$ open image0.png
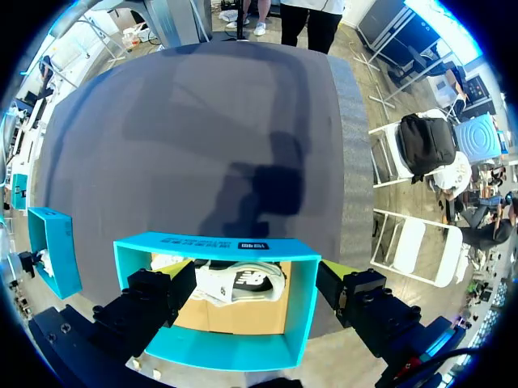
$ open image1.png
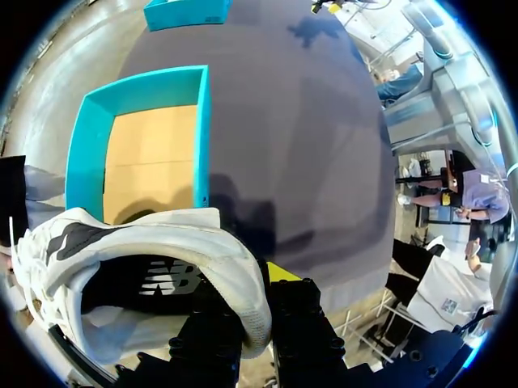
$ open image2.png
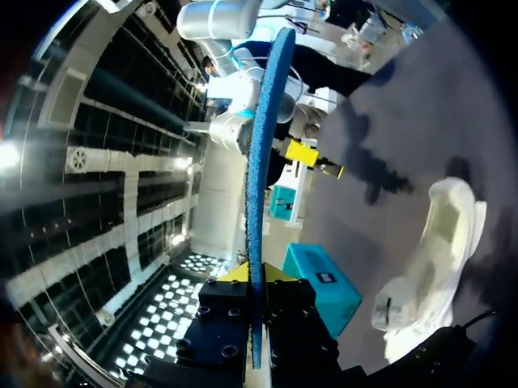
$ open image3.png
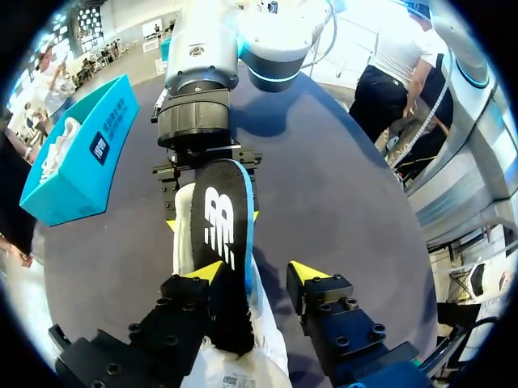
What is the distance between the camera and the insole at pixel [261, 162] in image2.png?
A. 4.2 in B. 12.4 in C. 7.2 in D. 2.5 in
D.
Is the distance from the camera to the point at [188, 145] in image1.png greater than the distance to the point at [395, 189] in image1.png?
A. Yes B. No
B.
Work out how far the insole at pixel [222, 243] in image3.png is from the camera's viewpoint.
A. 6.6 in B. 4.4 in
B.
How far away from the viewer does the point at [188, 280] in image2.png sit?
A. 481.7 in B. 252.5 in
B.
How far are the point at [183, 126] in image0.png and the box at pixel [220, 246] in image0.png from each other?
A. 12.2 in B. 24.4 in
A.
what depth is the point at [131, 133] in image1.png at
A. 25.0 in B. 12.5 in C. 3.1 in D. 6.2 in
B.
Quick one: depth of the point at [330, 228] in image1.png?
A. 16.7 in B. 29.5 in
A.
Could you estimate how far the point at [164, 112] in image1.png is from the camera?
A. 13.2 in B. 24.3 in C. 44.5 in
A.
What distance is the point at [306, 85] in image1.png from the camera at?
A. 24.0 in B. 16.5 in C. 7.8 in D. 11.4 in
B.
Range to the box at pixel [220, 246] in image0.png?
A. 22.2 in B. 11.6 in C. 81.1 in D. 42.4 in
B.
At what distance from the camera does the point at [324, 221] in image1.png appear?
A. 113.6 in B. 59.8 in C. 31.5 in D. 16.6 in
D.
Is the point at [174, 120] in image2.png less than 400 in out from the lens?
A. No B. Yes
B.
